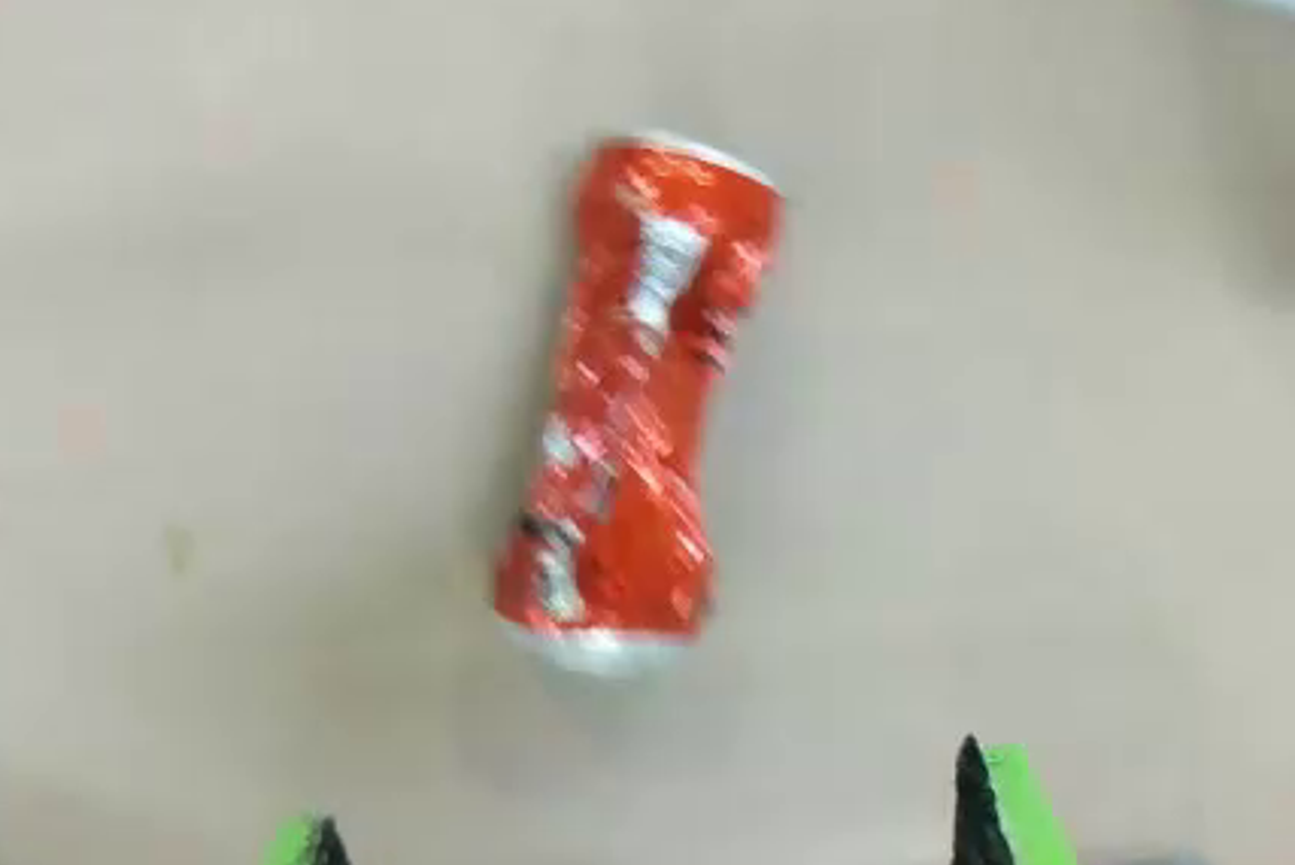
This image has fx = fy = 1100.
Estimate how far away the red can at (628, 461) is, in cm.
26.2
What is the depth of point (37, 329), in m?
0.268
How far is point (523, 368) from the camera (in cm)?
29.2
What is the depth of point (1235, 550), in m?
0.338
